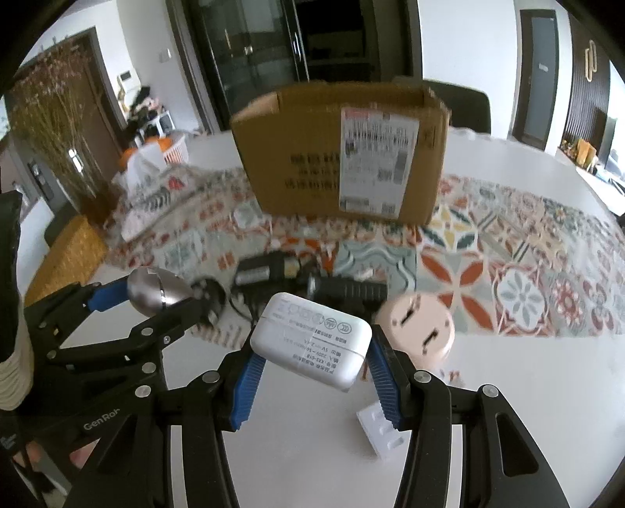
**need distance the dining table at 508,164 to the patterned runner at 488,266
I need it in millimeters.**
349 millimeters

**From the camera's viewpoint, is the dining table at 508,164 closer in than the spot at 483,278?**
no

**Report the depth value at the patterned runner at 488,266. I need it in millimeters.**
233 millimeters

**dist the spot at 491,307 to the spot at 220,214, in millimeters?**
400 millimeters

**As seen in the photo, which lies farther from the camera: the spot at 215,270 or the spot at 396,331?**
the spot at 215,270

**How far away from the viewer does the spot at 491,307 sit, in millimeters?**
203 millimeters

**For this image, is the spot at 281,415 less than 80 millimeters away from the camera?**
no

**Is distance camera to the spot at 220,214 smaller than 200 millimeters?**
no

